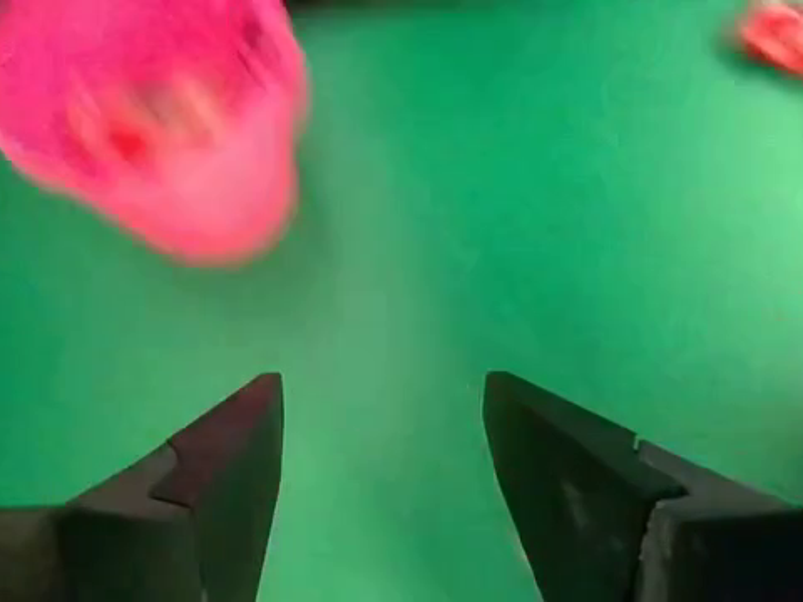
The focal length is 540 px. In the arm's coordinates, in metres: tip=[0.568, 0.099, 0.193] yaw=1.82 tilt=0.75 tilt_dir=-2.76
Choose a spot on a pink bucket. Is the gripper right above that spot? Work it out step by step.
Pink bucket: pixel (67, 57)
Going straight down, the gripper lands at: (409, 471)
Gap right in the image ≈ -0.168 m
Gap up in the image ≈ 0.202 m
Image right, in the arm's axes = (cos(yaw), sin(yaw)) = (cos(1.82), sin(1.82)) = (-0.247, 0.969)
Image up, in the arm's axes = (-sin(yaw), cos(yaw)) = (-0.969, -0.247)
Move = gap right * image right + gap up * image up = -0.168 * (-0.247, 0.969) + 0.202 * (-0.969, -0.247) = (-0.154, -0.213) m
New position = tip + move = (0.568, 0.099) + (-0.154, -0.213) = (0.414, -0.114) m
Distance to move = sqrt((-0.154)^2 + (-0.213)^2) = 0.263 m
Lined up (within 0.02 m)? 0.263 >= 0.02, so no
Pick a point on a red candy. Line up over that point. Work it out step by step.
Red candy: pixel (798, 35)
Going straight down, the gripper lands at: (409, 471)
Gap right in the image ≈ 0.254 m
Gap up in the image ≈ 0.258 m
Image right, in the arm's axes = (cos(yaw), sin(yaw)) = (cos(1.82), sin(1.82)) = (-0.247, 0.969)
Image up, in the arm's axes = (-sin(yaw), cos(yaw)) = (-0.969, -0.247)
Move = gap right * image right + gap up * image up = 0.254 * (-0.247, 0.969) + 0.258 * (-0.969, -0.247) = (-0.313, 0.182) m
New position = tip + move = (0.568, 0.099) + (-0.313, 0.182) = (0.255, 0.281) m
Distance to move = sqrt((-0.313)^2 + 0.182^2) = 0.362 m
Lined up already (within 0.02 m)? 0.362 >= 0.02, so no
